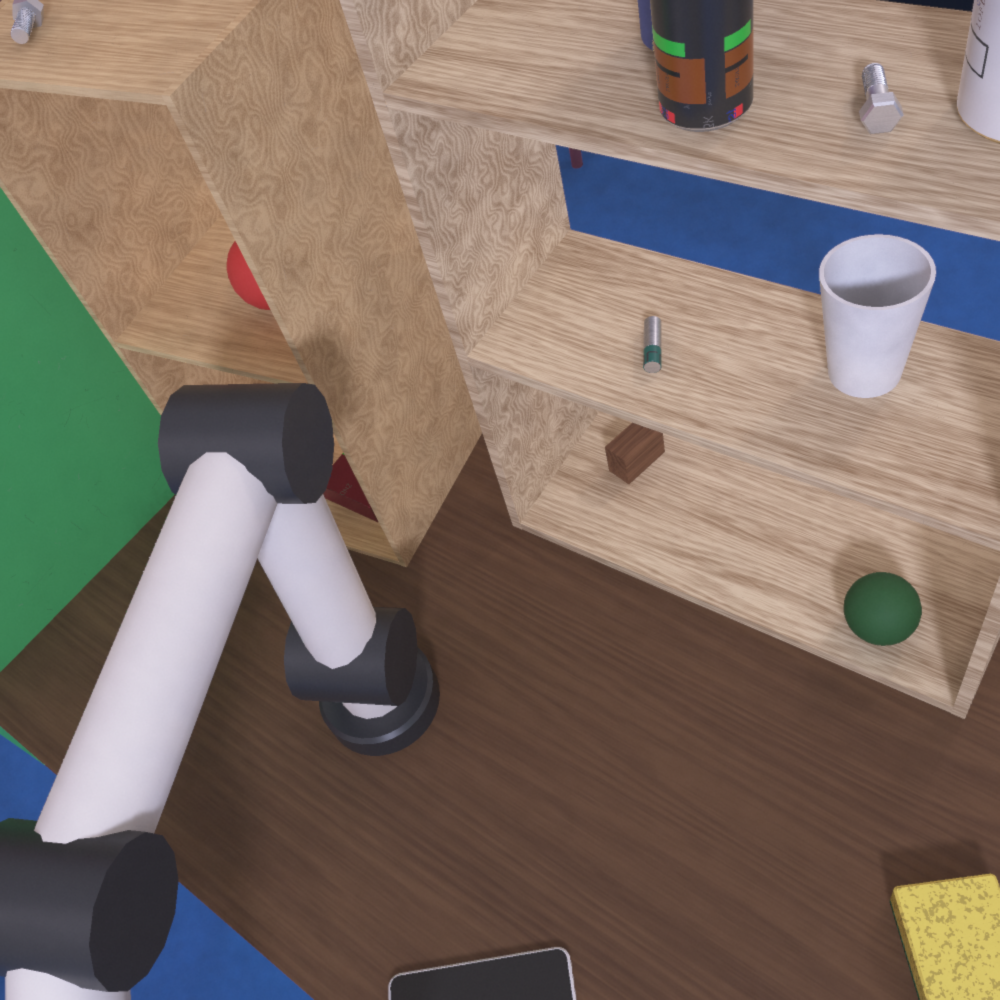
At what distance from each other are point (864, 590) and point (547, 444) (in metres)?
0.343

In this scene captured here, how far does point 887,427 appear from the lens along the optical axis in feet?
2.424

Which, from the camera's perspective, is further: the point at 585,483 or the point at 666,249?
the point at 666,249

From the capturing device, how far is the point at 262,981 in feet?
5.074

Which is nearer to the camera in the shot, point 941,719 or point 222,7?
point 222,7

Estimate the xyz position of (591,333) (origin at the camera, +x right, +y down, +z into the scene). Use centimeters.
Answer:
(7.6, -13.8, 85.3)

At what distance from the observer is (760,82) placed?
59.7cm

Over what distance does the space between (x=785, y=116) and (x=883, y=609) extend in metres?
0.450

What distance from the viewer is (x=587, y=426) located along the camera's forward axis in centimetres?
111.7

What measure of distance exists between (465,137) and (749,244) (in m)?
1.651

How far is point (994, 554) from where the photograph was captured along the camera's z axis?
0.936 m

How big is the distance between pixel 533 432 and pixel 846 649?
0.355 metres

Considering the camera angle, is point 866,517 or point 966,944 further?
point 866,517

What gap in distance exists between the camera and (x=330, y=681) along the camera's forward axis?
0.869m

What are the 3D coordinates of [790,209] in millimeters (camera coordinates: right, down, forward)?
(655, -655, 2318)

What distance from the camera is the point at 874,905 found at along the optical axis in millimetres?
794

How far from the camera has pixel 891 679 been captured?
0.886m
